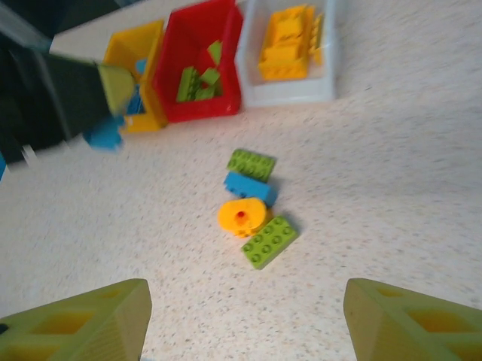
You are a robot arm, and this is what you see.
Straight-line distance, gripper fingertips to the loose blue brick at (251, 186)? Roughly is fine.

0.27 meters from the fingertips.

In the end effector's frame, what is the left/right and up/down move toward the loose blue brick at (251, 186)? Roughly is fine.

Move 0.01 meters right and 0.09 meters down.

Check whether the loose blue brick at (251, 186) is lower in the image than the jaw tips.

No.

